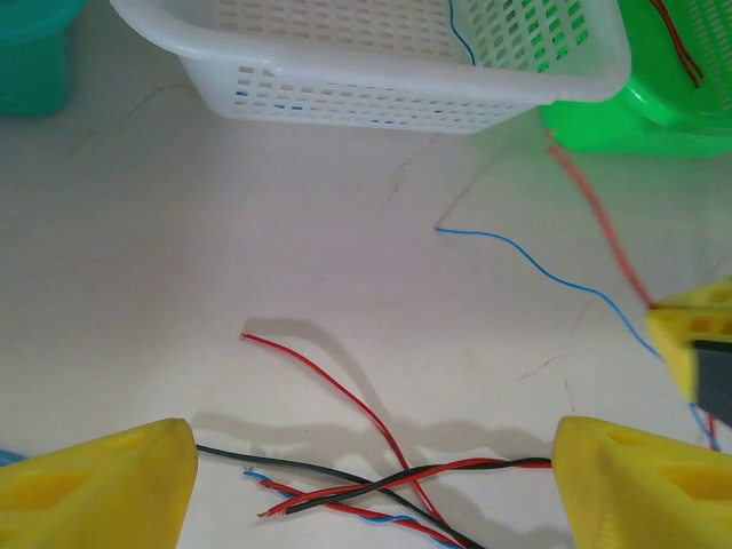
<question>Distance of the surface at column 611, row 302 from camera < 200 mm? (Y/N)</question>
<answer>N</answer>
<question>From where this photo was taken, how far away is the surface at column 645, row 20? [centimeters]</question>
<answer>The surface at column 645, row 20 sits about 43.5 cm away.</answer>
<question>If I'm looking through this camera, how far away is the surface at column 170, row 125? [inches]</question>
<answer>Approximately 10.5 in.</answer>
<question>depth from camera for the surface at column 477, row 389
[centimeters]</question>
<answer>The depth is 28.2 cm.</answer>
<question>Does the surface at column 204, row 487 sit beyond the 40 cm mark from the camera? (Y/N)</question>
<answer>N</answer>
